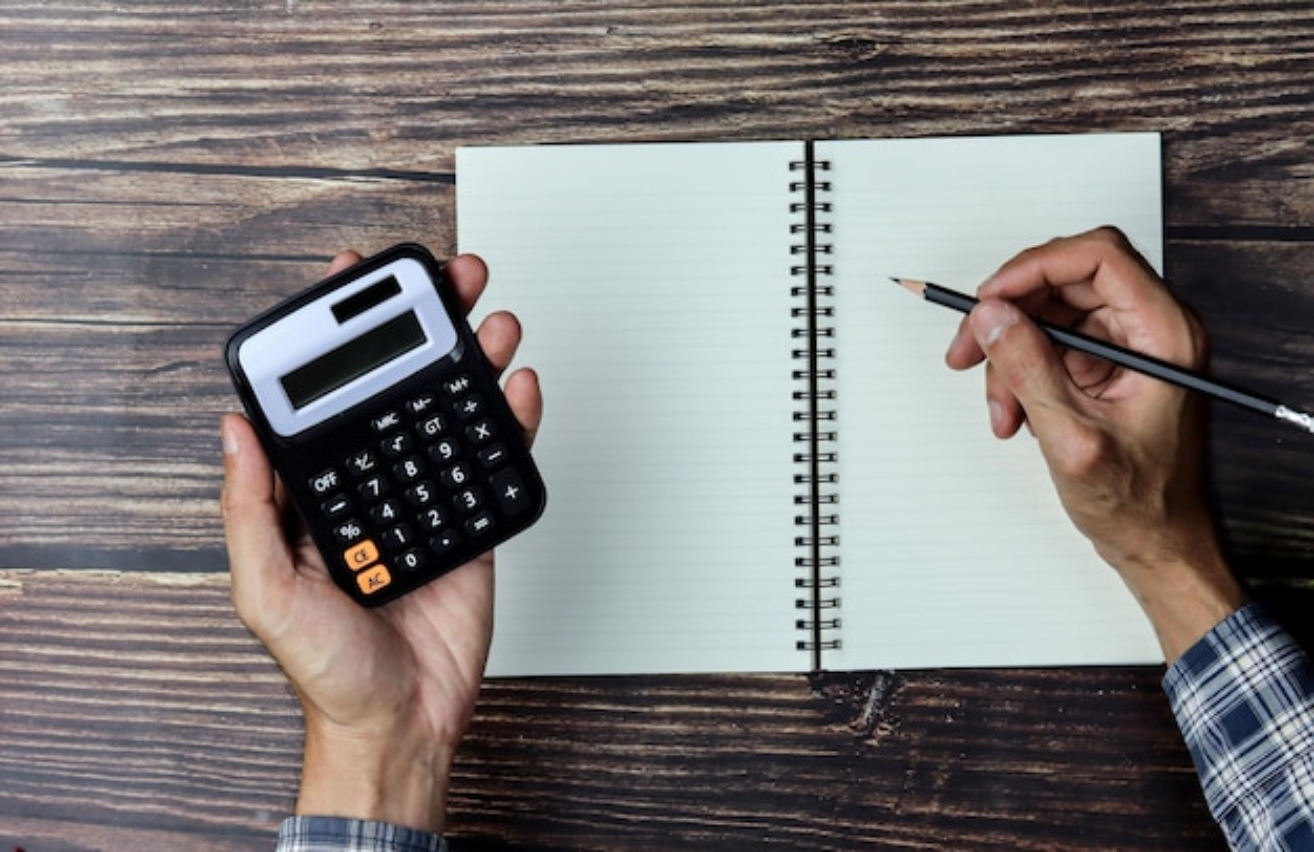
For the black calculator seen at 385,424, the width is 85 mm.
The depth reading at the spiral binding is 786 mm.
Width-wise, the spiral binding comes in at 15 mm.
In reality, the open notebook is 284 mm wide.
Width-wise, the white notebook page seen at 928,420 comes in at 140 mm.
